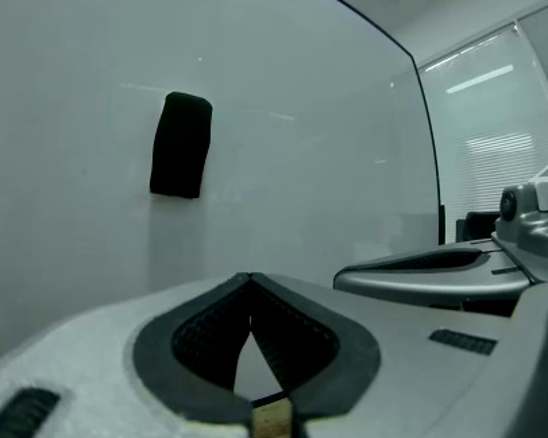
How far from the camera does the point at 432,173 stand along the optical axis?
0.575 m

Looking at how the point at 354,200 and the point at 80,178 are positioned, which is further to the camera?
the point at 354,200

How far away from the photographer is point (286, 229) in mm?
282

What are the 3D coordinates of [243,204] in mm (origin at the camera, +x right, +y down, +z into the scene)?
(-37, -18, 247)

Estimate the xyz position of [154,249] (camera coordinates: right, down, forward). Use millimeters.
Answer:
(-126, 38, 199)

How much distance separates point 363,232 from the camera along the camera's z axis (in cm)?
37.2

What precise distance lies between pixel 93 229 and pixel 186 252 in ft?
0.337

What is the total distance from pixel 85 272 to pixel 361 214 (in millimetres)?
409

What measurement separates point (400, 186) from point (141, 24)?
0.578 metres

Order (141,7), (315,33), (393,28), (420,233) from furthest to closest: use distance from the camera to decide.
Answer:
(393,28)
(420,233)
(315,33)
(141,7)

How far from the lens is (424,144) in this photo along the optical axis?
543 millimetres

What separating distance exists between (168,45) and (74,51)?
0.120 m

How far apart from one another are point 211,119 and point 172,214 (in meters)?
0.116

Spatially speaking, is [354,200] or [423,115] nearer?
[354,200]

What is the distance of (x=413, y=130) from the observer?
19.74 inches

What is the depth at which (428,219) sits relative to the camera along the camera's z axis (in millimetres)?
549

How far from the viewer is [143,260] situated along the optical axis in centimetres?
19.4

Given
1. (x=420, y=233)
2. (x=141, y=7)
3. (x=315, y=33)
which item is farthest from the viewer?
(x=420, y=233)

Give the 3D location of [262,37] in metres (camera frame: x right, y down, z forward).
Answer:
(-0.010, -0.286, 0.243)

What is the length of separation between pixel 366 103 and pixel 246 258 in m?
0.394

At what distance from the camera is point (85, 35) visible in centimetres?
11.8

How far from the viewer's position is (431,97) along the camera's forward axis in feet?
4.395

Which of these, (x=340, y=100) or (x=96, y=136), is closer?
(x=96, y=136)
